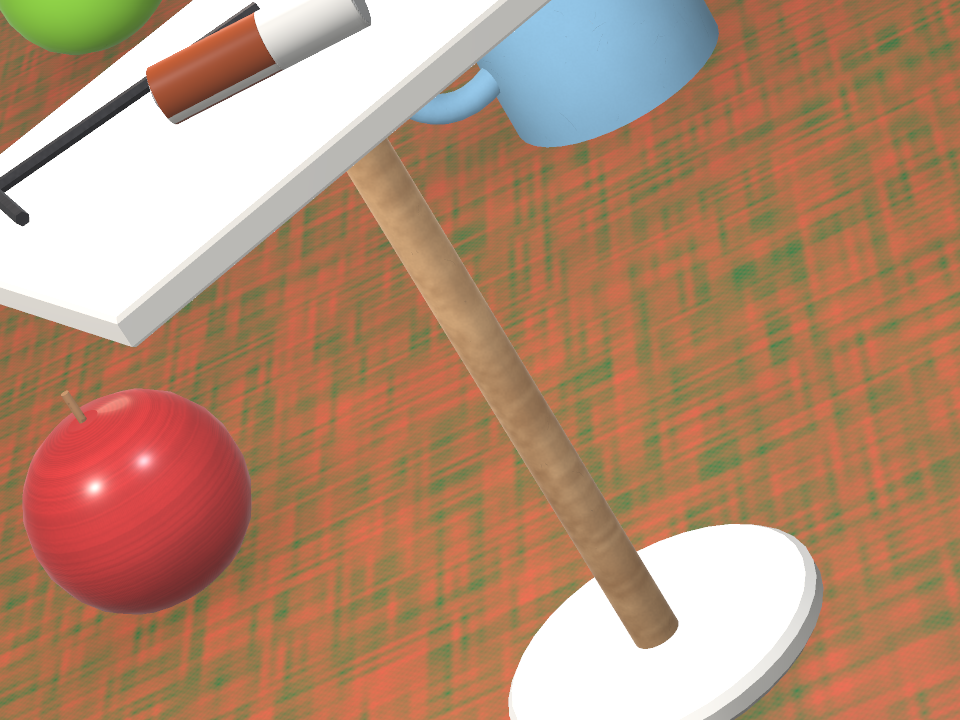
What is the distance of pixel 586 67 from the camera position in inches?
46.35

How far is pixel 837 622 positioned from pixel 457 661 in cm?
11.9

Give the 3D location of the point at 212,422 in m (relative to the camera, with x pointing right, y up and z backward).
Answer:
(-0.077, -0.018, -1.059)

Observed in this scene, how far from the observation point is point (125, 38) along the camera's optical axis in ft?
4.854

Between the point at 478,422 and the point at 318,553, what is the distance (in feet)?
0.200

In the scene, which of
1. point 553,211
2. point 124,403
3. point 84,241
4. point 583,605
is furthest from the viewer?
point 553,211

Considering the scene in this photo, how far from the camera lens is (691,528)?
3.166 ft

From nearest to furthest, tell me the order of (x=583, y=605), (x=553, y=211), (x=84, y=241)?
1. (x=84, y=241)
2. (x=583, y=605)
3. (x=553, y=211)

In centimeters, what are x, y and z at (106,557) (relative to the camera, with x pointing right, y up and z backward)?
(-10.5, -5.5, -103.8)

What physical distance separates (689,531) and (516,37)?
10.79 inches

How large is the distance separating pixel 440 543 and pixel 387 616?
0.098 feet

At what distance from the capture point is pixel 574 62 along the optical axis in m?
1.176

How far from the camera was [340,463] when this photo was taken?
3.588ft

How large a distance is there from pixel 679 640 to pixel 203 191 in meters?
0.192

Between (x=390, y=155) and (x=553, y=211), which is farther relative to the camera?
(x=553, y=211)

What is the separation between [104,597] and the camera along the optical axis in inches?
41.32

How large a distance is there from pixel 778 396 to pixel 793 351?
0.068 feet

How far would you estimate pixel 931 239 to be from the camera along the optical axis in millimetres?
1027

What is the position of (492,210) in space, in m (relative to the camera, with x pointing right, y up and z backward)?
(0.004, 0.048, -1.184)

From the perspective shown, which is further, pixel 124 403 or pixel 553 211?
pixel 553 211

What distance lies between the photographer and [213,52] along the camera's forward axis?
0.817m

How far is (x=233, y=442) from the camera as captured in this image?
106.3cm
